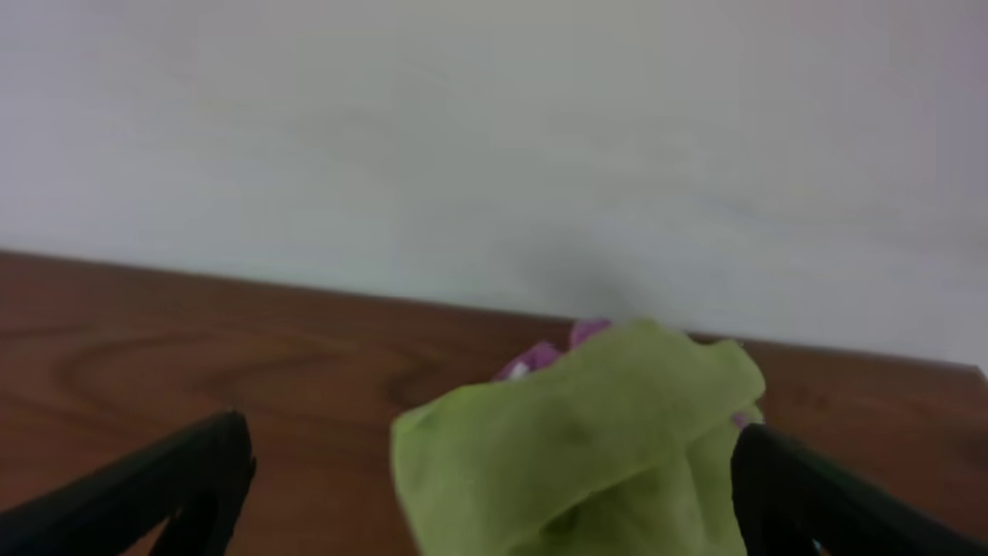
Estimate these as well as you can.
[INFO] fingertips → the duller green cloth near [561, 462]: 19.3 centimeters.
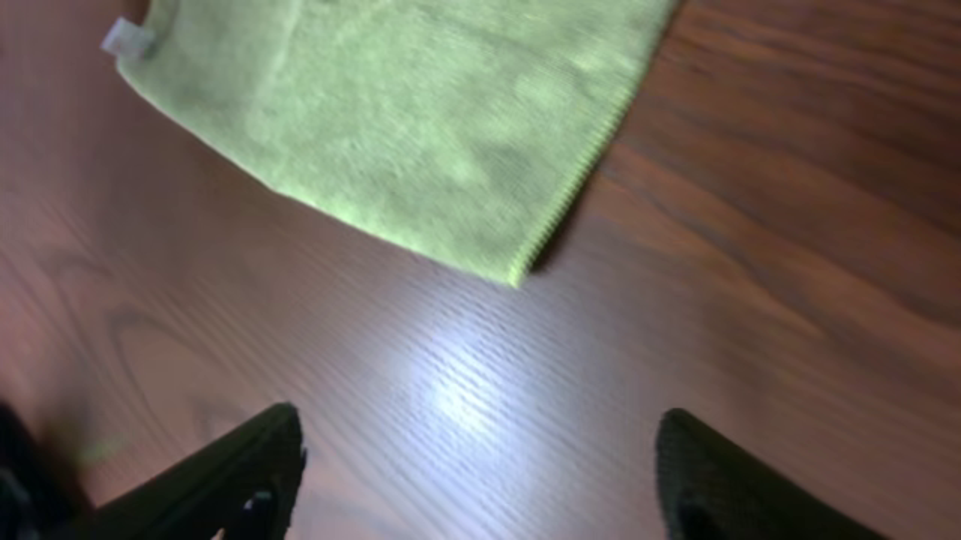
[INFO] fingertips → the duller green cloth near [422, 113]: 16.9 centimeters.
